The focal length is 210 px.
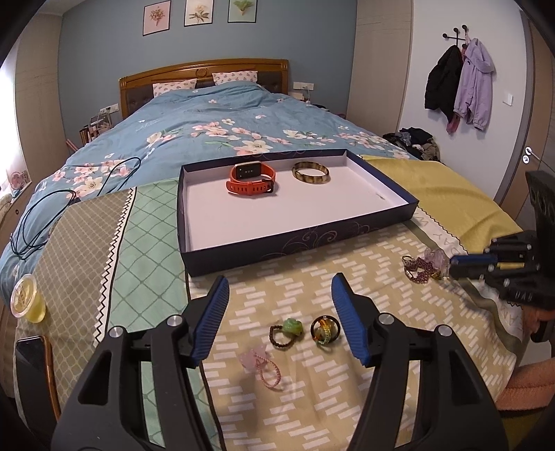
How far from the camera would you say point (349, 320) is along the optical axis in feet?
0.28

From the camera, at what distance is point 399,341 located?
59 mm

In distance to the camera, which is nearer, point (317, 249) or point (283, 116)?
point (317, 249)

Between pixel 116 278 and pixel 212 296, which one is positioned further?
pixel 116 278

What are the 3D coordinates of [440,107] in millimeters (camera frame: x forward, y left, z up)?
(1079, -1205, 876)

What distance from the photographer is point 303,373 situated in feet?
0.40

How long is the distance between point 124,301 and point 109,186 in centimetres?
55.7

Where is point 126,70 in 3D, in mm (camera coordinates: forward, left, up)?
(1333, 1585, 1581)

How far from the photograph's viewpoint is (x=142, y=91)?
148.5 centimetres

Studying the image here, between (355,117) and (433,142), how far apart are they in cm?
121.6

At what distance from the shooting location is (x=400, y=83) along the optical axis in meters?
1.50

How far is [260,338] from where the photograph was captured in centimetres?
14.1

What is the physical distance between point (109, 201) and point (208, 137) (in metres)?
0.41

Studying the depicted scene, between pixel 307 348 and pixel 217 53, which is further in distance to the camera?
pixel 217 53

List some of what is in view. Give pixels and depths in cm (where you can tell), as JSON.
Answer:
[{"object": "blanket", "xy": [347, 264], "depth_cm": 20.3}, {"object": "watch", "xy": [252, 179]}, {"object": "bangle", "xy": [310, 172]}, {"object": "tray", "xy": [298, 239], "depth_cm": 19.7}]

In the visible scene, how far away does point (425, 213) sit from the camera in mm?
283

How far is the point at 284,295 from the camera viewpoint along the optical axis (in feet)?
0.57

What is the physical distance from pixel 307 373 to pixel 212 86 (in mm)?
2123
